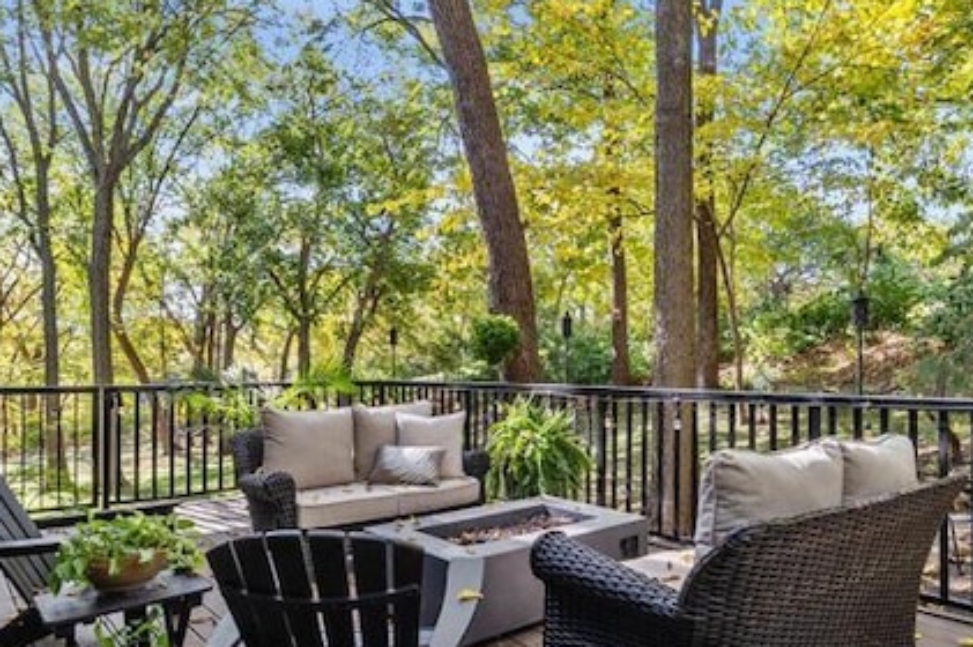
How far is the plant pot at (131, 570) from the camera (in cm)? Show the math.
Edges: (87, 579), (166, 565)
True size ≈ 24.9 cm
Apparent size = √((166 − 87)² + (579 − 565)²) = 80 px
Focal length ≈ 770 px
Depth = focal length × true size / apparent size = 770 × 24.9 / 80 = 239.7 cm
